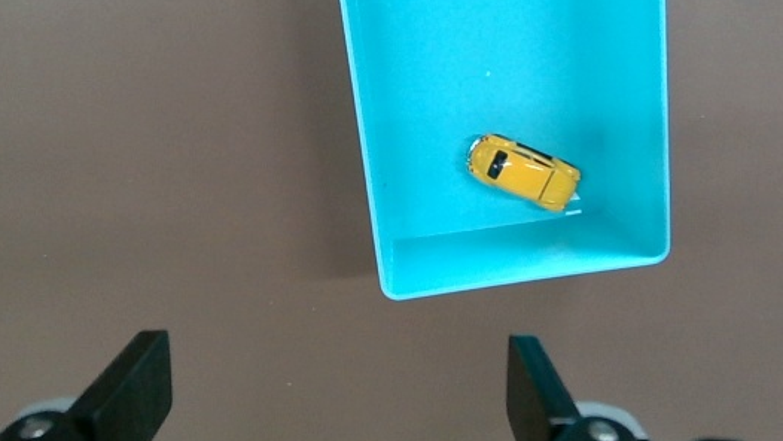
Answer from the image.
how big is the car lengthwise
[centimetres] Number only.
10
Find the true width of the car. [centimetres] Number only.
4
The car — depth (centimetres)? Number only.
52
